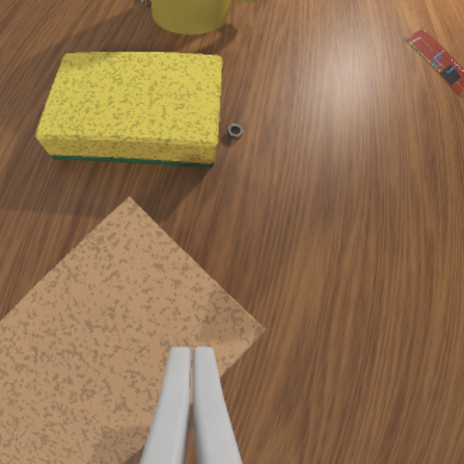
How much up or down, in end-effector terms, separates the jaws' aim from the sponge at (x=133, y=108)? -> Up 7.8 centimetres.
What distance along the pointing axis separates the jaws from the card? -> 22.3 centimetres.
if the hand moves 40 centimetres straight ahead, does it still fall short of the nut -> No.
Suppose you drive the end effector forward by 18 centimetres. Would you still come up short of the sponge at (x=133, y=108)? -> No.
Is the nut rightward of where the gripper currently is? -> Yes.
